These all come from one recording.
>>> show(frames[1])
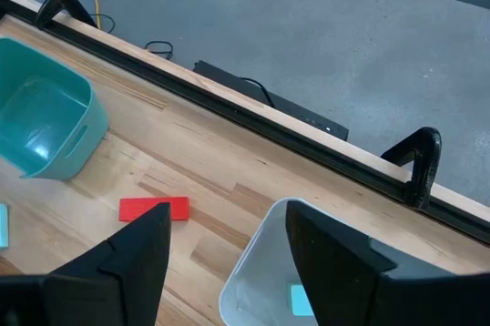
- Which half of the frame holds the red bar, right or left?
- left
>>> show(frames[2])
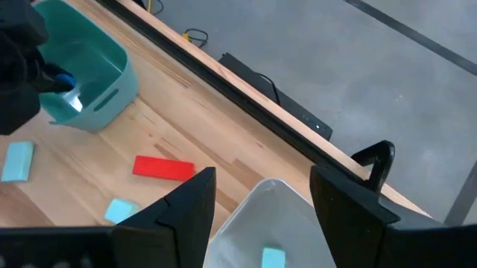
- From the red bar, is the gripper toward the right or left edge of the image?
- right
